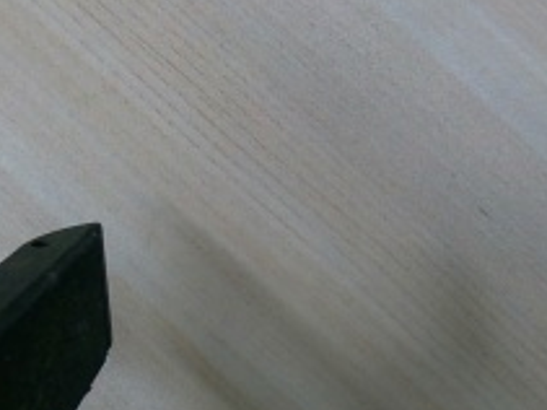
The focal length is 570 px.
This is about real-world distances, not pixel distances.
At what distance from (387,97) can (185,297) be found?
6.2 cm

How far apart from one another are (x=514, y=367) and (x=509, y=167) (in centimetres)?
4.3

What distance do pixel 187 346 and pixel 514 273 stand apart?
0.235 feet

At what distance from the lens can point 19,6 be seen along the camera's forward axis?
12.7 centimetres

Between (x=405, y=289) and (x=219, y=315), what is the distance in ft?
0.132

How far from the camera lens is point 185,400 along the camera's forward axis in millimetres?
119

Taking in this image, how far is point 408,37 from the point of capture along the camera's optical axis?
124mm

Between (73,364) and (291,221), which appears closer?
(73,364)

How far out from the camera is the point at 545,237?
0.393 feet

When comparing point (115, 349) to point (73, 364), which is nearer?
point (73, 364)

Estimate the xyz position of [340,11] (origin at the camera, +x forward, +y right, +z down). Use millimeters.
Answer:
(125, 15, -43)

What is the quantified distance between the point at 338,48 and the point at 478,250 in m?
0.054

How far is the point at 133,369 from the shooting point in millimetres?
119

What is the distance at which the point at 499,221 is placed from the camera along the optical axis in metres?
0.120

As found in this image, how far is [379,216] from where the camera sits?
4.76 inches

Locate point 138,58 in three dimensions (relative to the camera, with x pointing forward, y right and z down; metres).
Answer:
(0.125, -0.029, -0.032)

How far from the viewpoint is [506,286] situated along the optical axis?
0.390 feet

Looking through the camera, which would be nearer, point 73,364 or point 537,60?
point 73,364

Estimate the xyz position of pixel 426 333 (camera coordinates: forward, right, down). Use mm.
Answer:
(119, 33, 27)

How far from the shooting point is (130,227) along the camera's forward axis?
0.400 ft

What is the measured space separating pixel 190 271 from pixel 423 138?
2.28 inches
